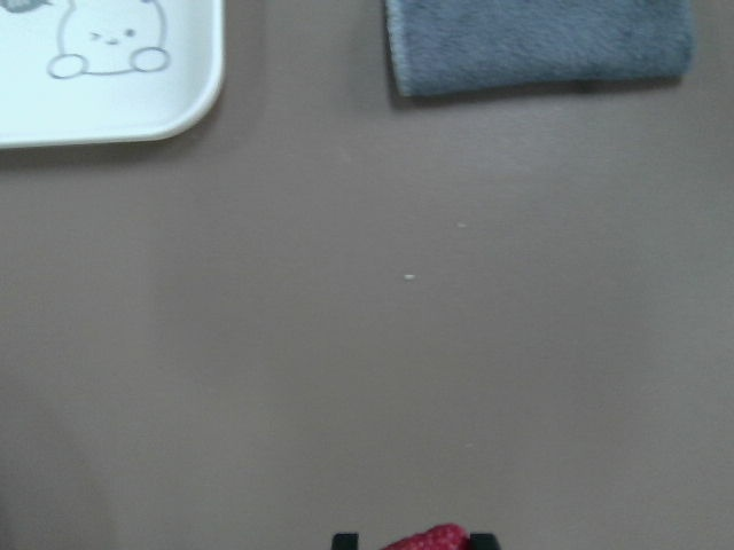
If I'm looking through this camera, how far away is the grey cloth @ (539, 39), in millimeters? 217
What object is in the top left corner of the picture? It is a white tray with a cartoon animal drawn on it.
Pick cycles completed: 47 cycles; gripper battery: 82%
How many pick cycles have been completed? 47 pick cycles have been completed.
Give me the range from the camera to the spot at (260, 174). (in millimeters) 241
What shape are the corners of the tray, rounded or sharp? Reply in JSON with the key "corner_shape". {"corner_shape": "rounded"}
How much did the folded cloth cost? The photo doesn't show a price, so I can't tell how much the cloth cost.
How far from the camera would you say the spot at (262, 399) is, in millimeters? 230
